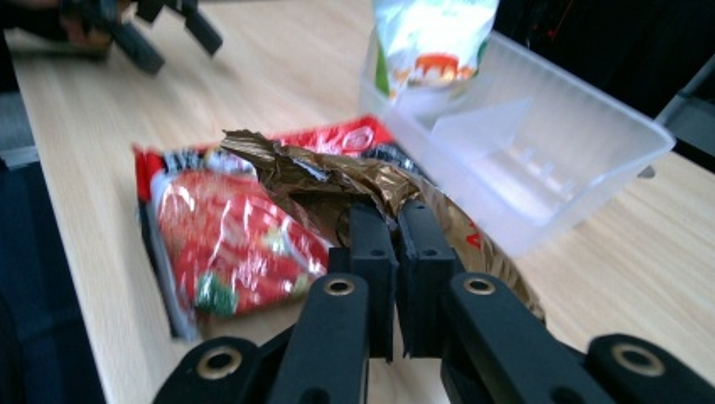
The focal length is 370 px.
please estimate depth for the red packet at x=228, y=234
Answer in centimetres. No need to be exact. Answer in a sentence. Measured from the camera, the red packet at x=228, y=234 is 21 cm away.
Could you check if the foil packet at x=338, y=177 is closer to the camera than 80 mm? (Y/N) N
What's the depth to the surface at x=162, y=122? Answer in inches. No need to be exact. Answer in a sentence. The distance from the camera to the surface at x=162, y=122 is 13 in.
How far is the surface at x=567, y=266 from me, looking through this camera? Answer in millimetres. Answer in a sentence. The surface at x=567, y=266 has a depth from the camera of 284 mm.
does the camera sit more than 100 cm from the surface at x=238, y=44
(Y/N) N
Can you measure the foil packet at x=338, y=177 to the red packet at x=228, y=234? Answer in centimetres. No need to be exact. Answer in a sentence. The estimated distance from the red packet at x=228, y=234 to the foil packet at x=338, y=177 is 12 cm.
